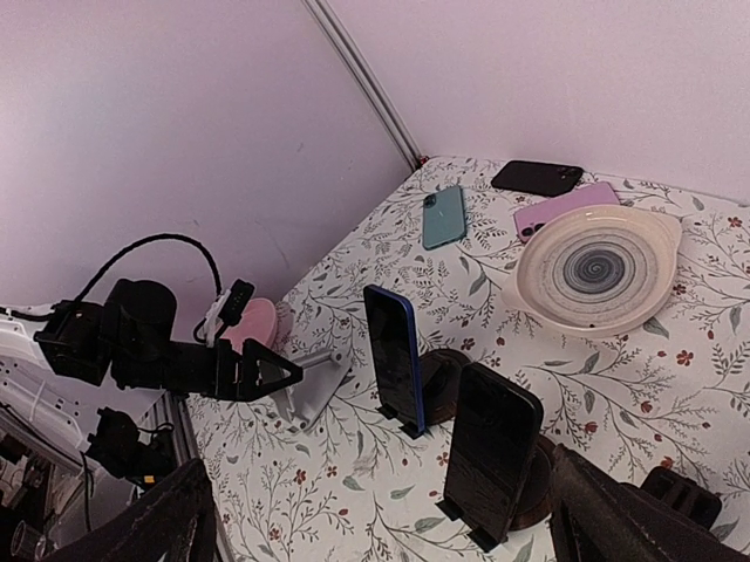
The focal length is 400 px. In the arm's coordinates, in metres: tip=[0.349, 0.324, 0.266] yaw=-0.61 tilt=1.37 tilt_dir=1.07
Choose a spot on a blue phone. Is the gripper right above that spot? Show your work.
Blue phone: pixel (391, 324)
Spot straight below the gripper: below the image
Error right in the image ~ -0.063 m
Error up in the image ~ 0.213 m
Image right, in the arm's axes = (cos(yaw), sin(yaw)) = (cos(-0.61), sin(-0.61)) = (0.820, -0.573)
Image up, in the arm's axes = (-sin(yaw), cos(yaw)) = (0.573, 0.820)
Move = error right * image right + error up * image up = -0.063 * (0.820, -0.573) + 0.213 * (0.573, 0.820) = (0.070, 0.211) m
Goal = tip + move = (0.349, 0.324) + (0.070, 0.211) = (0.419, 0.535) m
Length of the move = sqrt(0.070**2 + 0.211**2) = 0.222 m
Lined up (within 0.02 m)? 0.222 >= 0.02, so no
